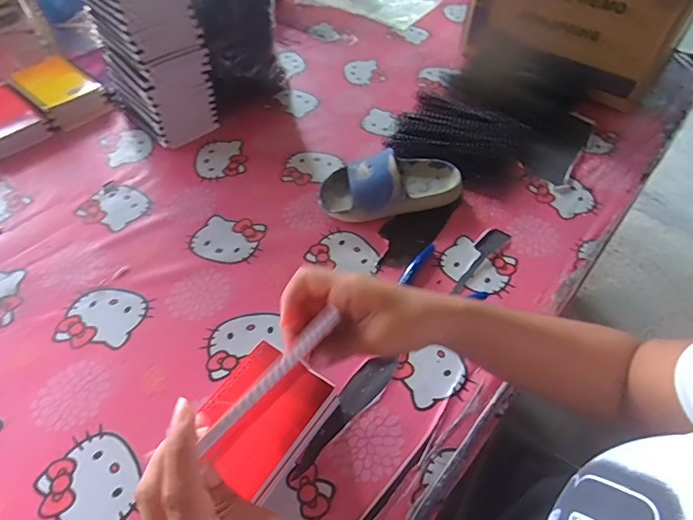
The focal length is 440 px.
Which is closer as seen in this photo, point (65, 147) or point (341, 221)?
point (341, 221)

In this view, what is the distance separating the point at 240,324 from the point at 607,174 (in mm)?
528

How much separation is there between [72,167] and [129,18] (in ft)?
0.724

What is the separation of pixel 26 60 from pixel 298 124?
0.589 metres

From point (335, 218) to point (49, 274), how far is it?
331mm

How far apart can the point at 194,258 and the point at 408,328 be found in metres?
0.297

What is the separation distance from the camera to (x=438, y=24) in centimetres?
92.8

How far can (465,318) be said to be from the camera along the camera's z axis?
333 mm

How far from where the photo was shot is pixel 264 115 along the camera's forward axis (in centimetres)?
69.7

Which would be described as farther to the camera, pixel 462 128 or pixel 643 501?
pixel 462 128

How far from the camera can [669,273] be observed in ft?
5.306

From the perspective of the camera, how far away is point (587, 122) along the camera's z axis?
0.697m

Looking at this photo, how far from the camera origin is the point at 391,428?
0.392 metres

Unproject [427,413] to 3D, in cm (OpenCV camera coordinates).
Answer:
(7.4, 14.0, 40.2)

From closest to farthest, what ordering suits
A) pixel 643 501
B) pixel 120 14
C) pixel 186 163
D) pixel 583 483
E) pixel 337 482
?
pixel 643 501 → pixel 583 483 → pixel 337 482 → pixel 120 14 → pixel 186 163

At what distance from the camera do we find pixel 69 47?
0.895m

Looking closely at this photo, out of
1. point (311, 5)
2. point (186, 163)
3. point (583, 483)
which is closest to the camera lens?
point (583, 483)

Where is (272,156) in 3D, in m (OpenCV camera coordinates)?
(-0.105, -0.147, 0.633)

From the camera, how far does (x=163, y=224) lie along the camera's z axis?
0.545 m

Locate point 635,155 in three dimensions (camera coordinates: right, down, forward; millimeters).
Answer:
(412, -149, 645)

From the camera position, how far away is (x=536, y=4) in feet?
2.331

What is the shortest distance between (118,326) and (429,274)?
0.335 m

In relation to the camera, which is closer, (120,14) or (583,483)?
(583,483)
